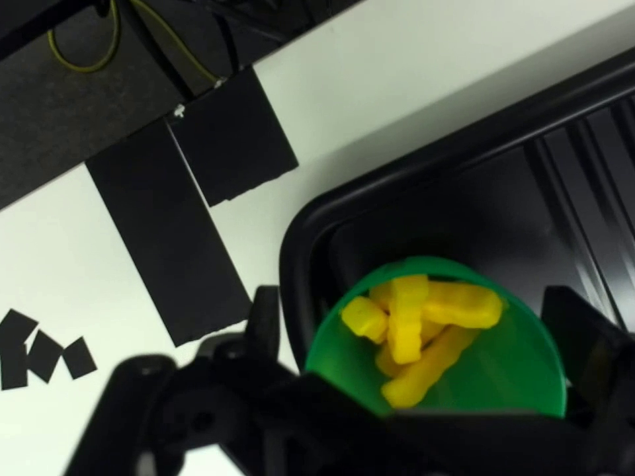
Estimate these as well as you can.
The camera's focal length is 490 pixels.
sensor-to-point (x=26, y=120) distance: 116.9 centimeters
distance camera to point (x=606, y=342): 11.7 centimeters
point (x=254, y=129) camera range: 22.4 centimeters
